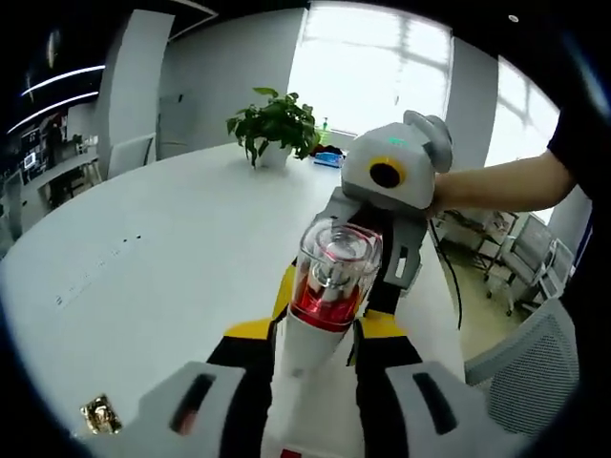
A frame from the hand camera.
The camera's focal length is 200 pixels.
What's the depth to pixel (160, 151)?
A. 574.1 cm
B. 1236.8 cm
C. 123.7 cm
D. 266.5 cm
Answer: D. 266.5 cm
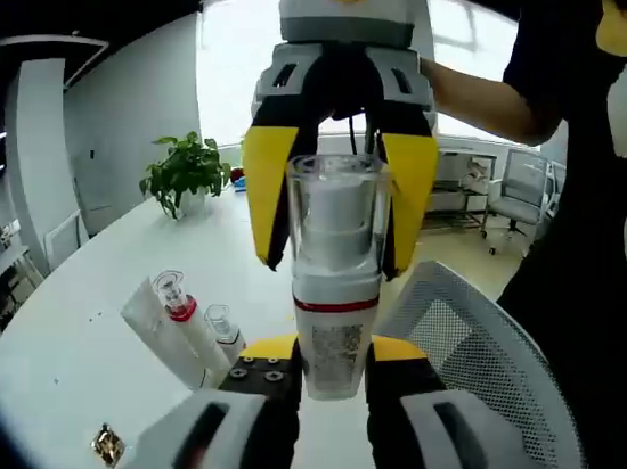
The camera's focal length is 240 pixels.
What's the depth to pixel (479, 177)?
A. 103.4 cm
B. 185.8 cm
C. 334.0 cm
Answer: B. 185.8 cm
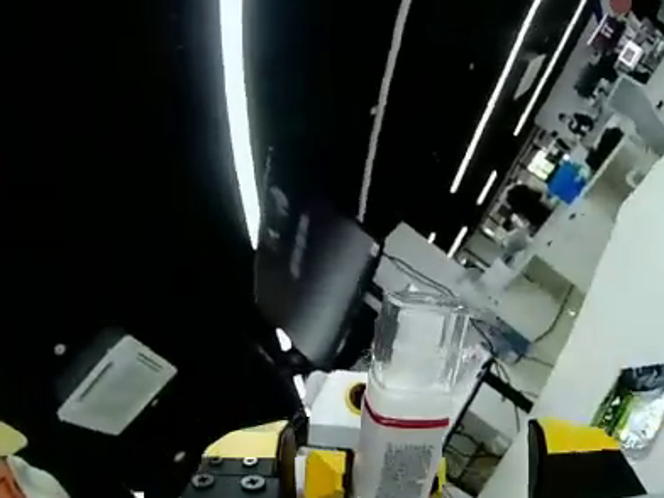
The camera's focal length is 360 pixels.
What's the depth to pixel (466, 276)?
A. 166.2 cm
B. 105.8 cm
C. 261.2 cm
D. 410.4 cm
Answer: D. 410.4 cm
